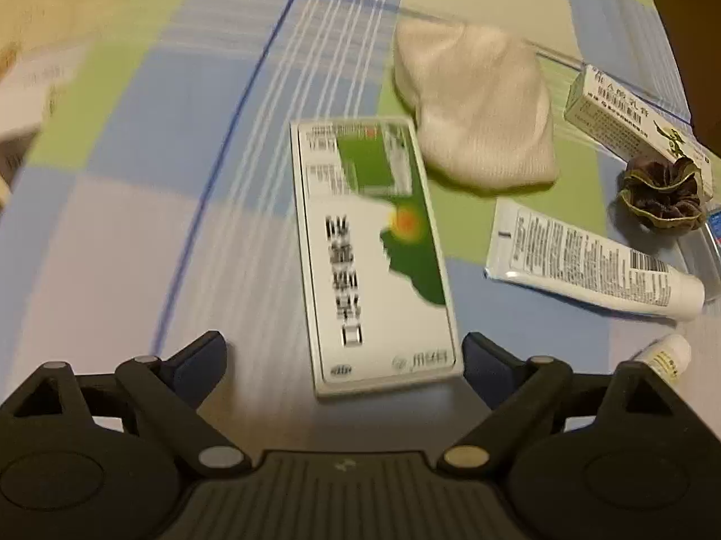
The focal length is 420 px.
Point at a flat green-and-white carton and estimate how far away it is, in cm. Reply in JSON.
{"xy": [375, 257], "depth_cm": 16.6}
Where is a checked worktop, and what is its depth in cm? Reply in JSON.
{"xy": [131, 161], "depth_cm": 19.7}
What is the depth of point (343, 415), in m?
0.167
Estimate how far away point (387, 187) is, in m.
0.176
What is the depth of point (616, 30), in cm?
29.4
